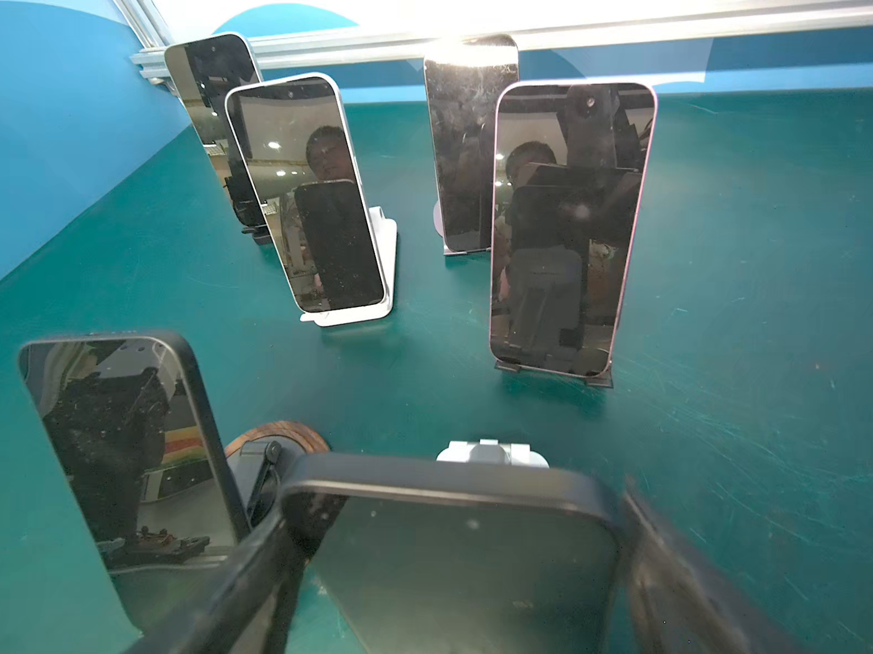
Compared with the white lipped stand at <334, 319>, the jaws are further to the right in the image.
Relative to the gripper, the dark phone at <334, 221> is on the left.
